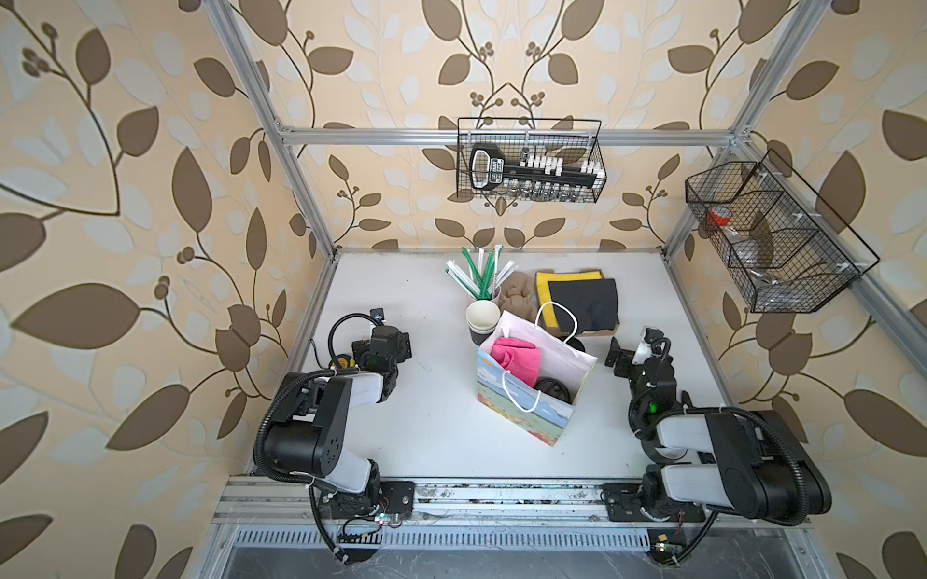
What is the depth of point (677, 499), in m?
0.62
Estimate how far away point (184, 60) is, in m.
0.67
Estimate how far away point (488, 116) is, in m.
0.91
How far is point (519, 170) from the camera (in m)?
0.84
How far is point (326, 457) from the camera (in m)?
0.45
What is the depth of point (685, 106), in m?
0.89
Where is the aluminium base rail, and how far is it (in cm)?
(442, 503), 76.3 cm
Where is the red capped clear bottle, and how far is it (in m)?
(717, 213), 0.882 m
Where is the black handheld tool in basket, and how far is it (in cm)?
(489, 170), 86.0 cm
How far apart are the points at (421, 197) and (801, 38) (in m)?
0.96
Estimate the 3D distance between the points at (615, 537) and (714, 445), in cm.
37.3
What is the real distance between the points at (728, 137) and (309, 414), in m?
1.14
